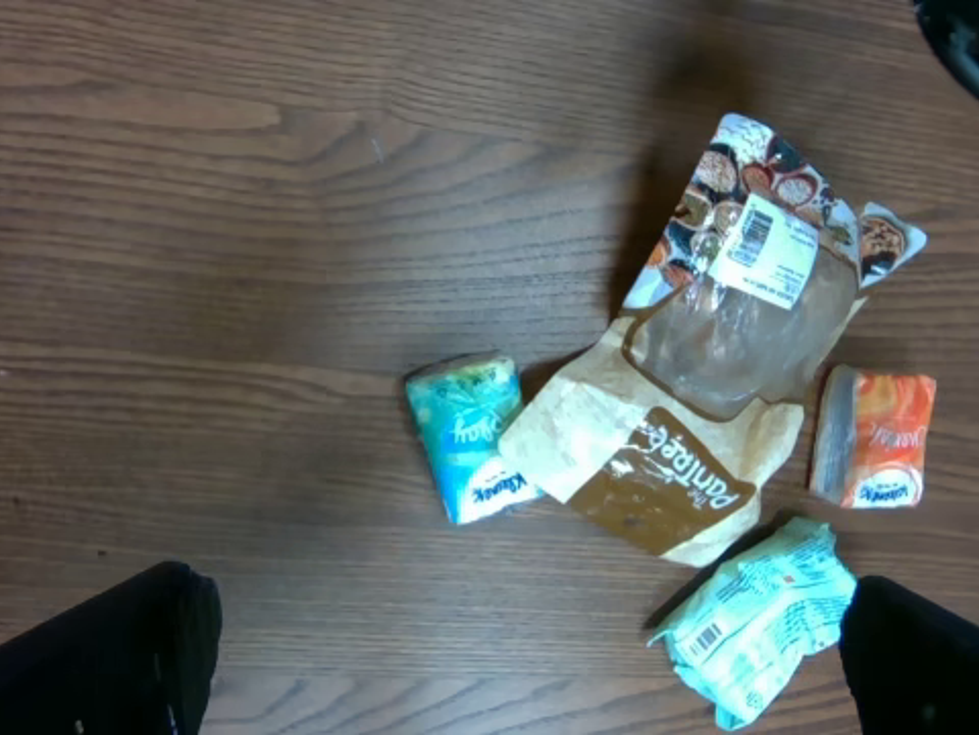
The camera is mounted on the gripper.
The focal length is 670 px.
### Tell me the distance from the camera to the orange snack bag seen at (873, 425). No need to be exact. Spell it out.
Thirty-five centimetres

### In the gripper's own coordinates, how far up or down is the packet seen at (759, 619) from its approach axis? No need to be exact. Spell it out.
Down: twenty-one centimetres

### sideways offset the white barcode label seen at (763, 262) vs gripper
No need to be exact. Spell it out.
Right: eleven centimetres

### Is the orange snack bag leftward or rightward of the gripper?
Right

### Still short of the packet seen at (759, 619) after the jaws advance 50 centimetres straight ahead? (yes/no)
No

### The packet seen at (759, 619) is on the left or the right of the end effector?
Right

